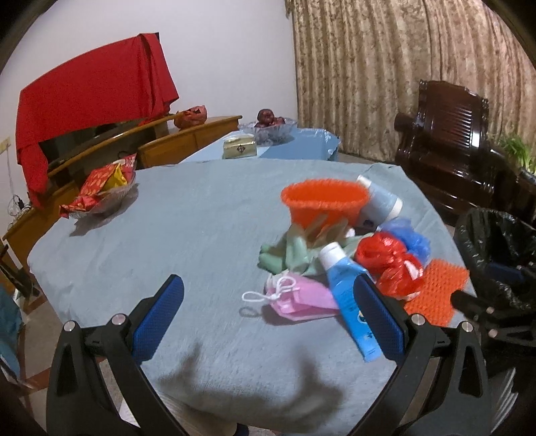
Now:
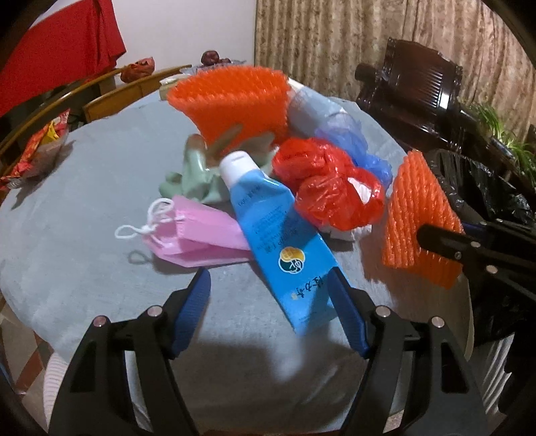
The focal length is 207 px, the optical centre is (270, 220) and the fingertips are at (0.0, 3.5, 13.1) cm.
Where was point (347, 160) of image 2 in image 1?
[403, 248]
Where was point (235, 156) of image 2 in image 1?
[330, 247]
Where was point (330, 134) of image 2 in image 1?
[391, 227]
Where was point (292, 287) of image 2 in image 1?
[365, 332]
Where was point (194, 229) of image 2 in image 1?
[304, 296]
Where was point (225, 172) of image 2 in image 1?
[324, 258]
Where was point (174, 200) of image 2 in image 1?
[294, 278]
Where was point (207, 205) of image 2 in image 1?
[308, 277]
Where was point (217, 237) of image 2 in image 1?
[318, 301]
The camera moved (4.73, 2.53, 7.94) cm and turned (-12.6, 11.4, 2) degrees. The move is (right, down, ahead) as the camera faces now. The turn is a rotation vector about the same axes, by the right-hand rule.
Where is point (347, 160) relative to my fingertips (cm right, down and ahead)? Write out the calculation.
Match in image 1: (403, 248)
Lens distortion: too large to triangulate
Estimated depth ≈ 13.2 cm
Right of the camera ≈ 5.3 cm
Down from the camera ≈ -4.2 cm
Offset = (right, down, depth) - fingertips = (5.3, -4.2, 13.2) - (0.0, 3.5, 13.1) = (5.3, -7.7, 0.1) cm
Would the fingertips close on that exact spot? no
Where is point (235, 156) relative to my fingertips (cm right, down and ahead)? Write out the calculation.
Match in image 1: (330, 247)
Lens distortion: too large to triangulate
Estimated depth ≈ 14.6 cm
Right of the camera ≈ -2.6 cm
Down from the camera ≈ -4.8 cm
Offset = (right, down, depth) - fingertips = (-2.6, -4.8, 14.6) - (0.0, 3.5, 13.1) = (-2.6, -8.3, 1.5) cm
Would the fingertips close on that exact spot? no
